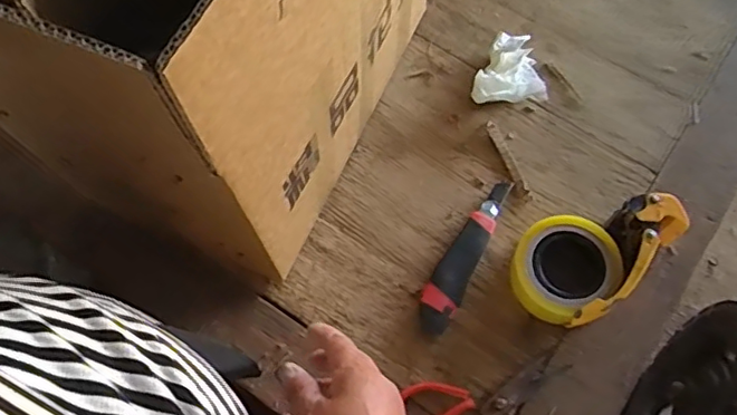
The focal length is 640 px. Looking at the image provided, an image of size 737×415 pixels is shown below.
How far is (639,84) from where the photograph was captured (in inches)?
31.05

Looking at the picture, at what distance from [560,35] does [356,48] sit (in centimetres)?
36.9

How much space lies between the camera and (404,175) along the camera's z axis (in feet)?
2.452

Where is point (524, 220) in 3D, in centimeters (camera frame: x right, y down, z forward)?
(17.4, 1.4, 71.6)

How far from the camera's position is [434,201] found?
0.735 m

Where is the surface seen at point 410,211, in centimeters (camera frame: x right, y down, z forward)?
(4.8, 0.4, 73.1)

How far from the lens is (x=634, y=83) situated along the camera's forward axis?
0.789 metres

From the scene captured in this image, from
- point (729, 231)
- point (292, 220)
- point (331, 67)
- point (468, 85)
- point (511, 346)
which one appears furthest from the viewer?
point (729, 231)

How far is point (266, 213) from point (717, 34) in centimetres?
65.3

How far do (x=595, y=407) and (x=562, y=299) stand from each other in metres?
0.116

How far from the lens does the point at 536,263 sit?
67.0 centimetres

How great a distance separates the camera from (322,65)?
1.629 feet

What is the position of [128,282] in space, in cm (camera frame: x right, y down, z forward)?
(-29.1, 9.1, 77.9)

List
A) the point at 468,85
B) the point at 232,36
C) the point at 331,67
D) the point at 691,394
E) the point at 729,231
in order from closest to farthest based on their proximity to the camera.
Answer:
the point at 232,36
the point at 331,67
the point at 468,85
the point at 691,394
the point at 729,231

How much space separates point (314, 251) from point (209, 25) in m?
0.422

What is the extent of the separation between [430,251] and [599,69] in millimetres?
322

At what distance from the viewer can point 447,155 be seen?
757mm

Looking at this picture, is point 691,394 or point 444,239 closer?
point 444,239

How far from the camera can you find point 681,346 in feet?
4.090

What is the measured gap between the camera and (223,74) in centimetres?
35.1

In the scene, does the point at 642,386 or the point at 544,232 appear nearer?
the point at 544,232

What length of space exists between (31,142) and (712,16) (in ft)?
2.685

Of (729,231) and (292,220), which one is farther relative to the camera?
(729,231)
